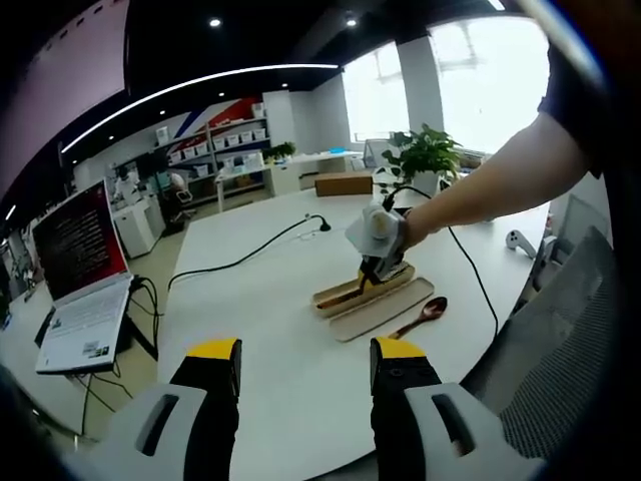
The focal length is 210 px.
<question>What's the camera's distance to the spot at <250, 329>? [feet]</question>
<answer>In this image, the depth of the spot at <250, 329> is roughly 1.2 feet.</answer>
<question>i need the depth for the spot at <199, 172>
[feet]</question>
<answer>The camera sees the spot at <199, 172> at a depth of 16.0 feet.</answer>
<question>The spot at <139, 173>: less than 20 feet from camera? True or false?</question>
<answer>True.</answer>
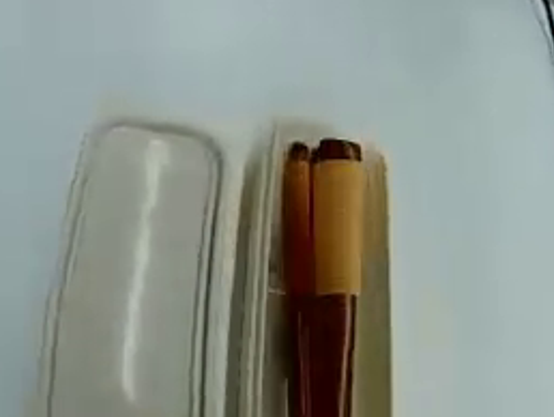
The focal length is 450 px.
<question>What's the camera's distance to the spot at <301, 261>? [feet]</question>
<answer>In this image, the depth of the spot at <301, 261> is roughly 0.5 feet.</answer>
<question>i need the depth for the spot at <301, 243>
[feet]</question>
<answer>The camera sees the spot at <301, 243> at a depth of 0.5 feet.</answer>
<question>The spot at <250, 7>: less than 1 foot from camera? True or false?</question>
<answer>True.</answer>
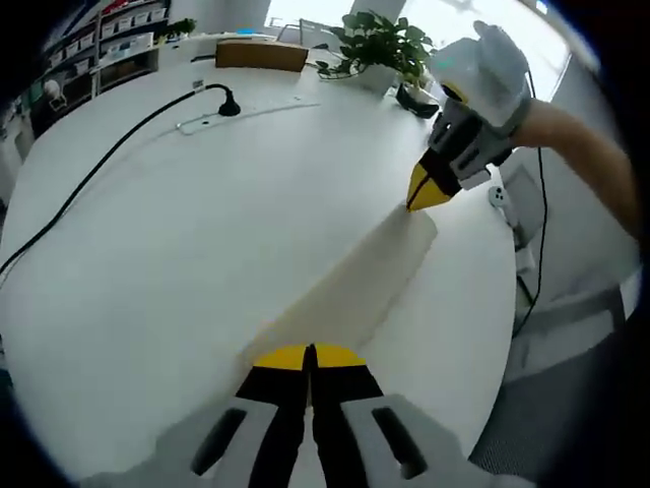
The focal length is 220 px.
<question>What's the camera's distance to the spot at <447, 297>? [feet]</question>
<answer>In this image, the depth of the spot at <447, 297> is roughly 0.7 feet.</answer>
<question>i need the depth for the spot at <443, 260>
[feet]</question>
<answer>The camera sees the spot at <443, 260> at a depth of 0.8 feet.</answer>
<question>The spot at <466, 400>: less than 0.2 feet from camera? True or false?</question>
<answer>False.</answer>
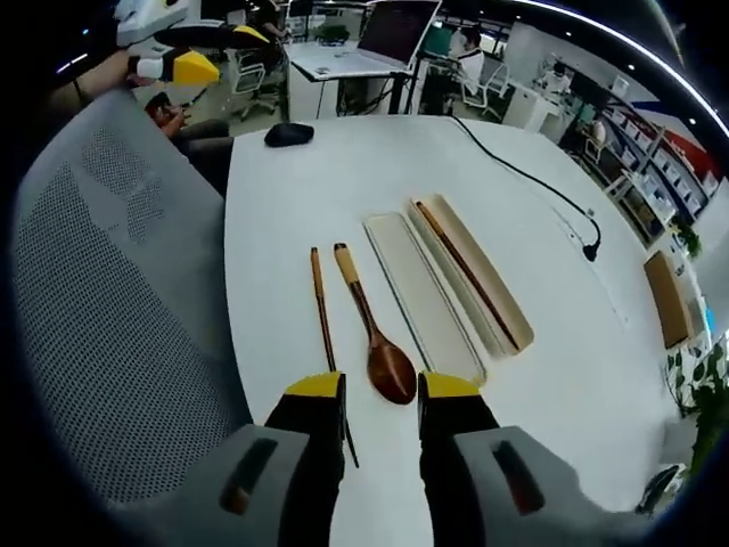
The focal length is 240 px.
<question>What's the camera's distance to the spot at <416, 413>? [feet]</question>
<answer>In this image, the depth of the spot at <416, 413> is roughly 0.6 feet.</answer>
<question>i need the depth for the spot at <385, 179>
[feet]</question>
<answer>The camera sees the spot at <385, 179> at a depth of 1.2 feet.</answer>
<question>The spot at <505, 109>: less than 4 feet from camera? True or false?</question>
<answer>False.</answer>
